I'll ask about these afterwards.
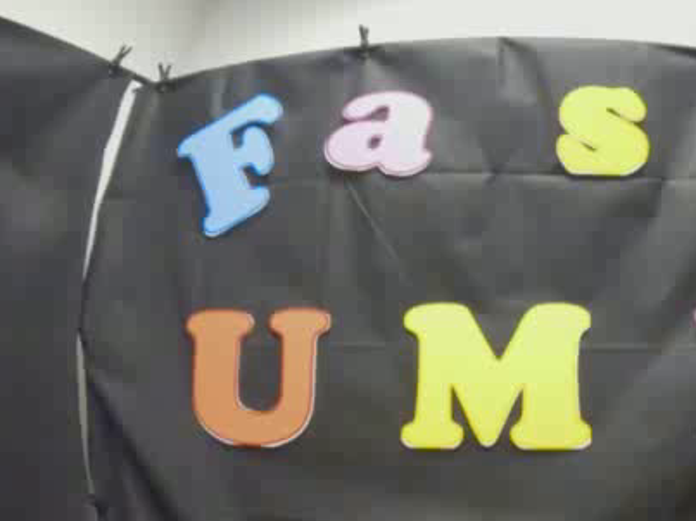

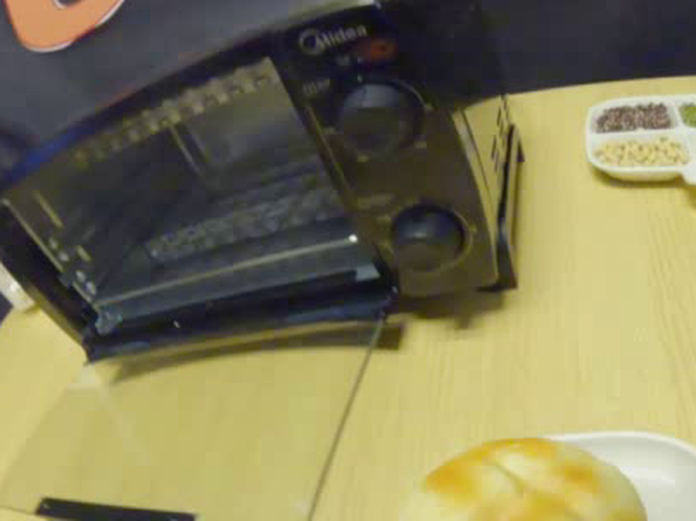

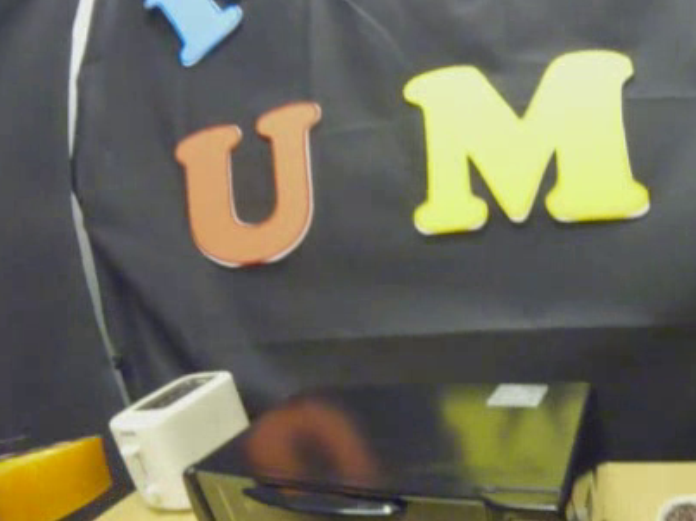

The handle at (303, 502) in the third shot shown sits 0.386 metres from the camera.
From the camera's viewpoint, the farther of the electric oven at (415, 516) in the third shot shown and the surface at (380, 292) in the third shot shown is the surface at (380, 292) in the third shot shown.
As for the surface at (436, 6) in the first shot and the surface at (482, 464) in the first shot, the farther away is the surface at (436, 6) in the first shot.
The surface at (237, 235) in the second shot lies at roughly 0.425 metres from the camera.
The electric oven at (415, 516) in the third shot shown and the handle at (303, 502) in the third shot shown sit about 0.090 metres from each other.
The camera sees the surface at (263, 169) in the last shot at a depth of 0.978 metres.
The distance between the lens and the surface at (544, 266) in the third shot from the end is 1.026 metres.
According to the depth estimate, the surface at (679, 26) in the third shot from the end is 1.173 metres from the camera.
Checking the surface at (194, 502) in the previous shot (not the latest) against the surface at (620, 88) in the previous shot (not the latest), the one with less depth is the surface at (194, 502) in the previous shot (not the latest).
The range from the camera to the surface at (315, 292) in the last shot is 0.947 metres.
